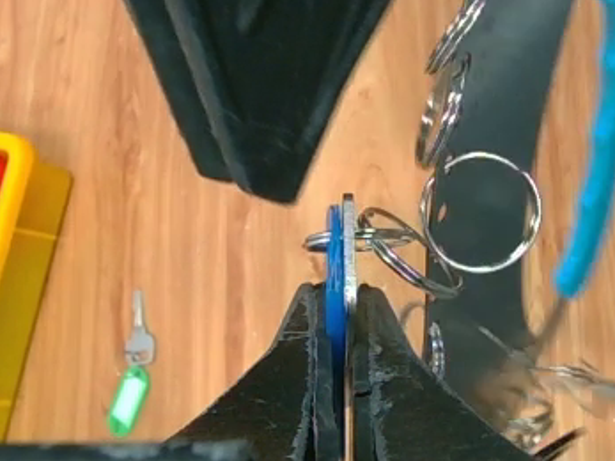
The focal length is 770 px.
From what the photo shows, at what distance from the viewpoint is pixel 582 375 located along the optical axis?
0.375 metres

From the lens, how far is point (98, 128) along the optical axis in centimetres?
58.3

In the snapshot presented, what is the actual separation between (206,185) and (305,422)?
0.443 meters

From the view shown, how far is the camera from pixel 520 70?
0.419 meters

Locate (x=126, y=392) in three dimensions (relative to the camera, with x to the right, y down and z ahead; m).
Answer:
(-0.120, 0.108, 0.522)

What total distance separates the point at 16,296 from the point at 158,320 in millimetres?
113

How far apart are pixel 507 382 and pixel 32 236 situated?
0.348 metres

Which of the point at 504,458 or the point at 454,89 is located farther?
the point at 454,89

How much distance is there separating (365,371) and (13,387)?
20.83 inches

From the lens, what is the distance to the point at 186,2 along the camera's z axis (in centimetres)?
13.9

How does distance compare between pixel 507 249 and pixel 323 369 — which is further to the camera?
pixel 507 249

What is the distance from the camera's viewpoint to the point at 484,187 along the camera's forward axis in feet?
1.373

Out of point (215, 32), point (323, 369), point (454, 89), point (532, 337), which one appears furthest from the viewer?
point (454, 89)

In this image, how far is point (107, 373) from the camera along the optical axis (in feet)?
1.766

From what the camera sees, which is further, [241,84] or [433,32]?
[433,32]

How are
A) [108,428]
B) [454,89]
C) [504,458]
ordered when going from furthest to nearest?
[108,428] → [454,89] → [504,458]

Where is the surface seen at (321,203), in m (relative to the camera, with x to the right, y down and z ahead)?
(0.009, -0.017, 0.471)

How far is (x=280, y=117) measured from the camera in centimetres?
15.3

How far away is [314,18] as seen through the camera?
15.0 cm

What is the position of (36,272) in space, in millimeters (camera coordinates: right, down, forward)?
(-196, 30, 568)

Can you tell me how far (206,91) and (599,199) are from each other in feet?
0.954

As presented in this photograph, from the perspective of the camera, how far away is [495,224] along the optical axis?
412 mm

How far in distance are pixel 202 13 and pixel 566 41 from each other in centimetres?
31.5
